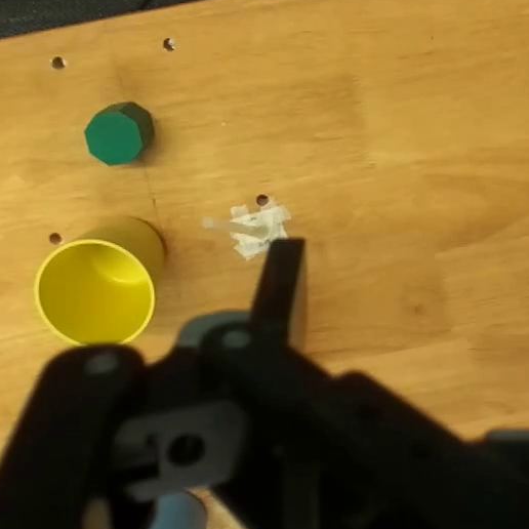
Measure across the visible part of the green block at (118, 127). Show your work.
Physical span: about 4.0 cm
Edge pixels: (112, 104), (127, 162)
Span in the image = sqrt((127 - 112)^2 + (162 - 104)^2) = 60 px
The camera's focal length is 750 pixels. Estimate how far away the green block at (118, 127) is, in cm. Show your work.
Distance from the camera = focal length * physical span / span in the image = 750 * 4.0 / 60 = 50.0 cm
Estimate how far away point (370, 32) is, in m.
0.536
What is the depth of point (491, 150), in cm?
56.2
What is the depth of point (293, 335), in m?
0.129
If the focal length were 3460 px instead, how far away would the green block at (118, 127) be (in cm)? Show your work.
Distance from the camera = focal length * physical span / span in the image = 3460 * 4.0 / 60 = 230.7 cm
